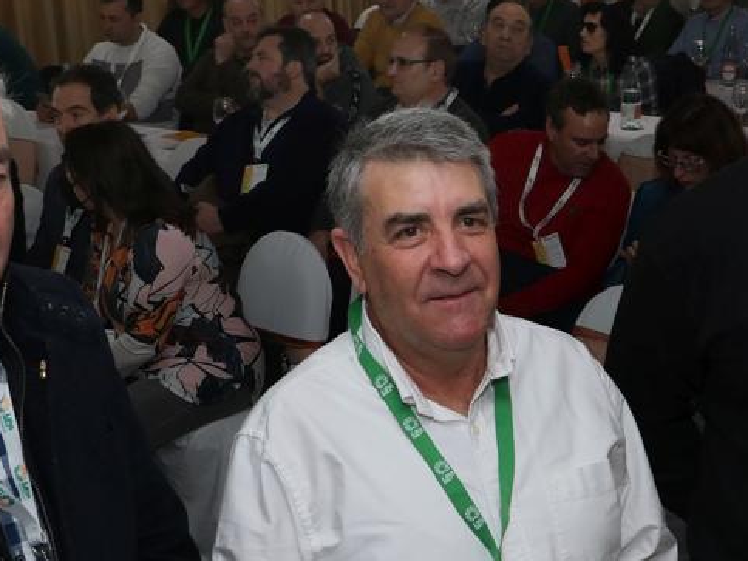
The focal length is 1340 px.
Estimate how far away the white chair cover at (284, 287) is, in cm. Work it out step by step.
Endpoints: (284, 231), (284, 338)
Real span: about 31.5 cm
Span in pixels = 338 - 231 = 107 px
Distance = focal length * real span / span in pixels = 1340 * 31.5 / 107 = 394.5 cm
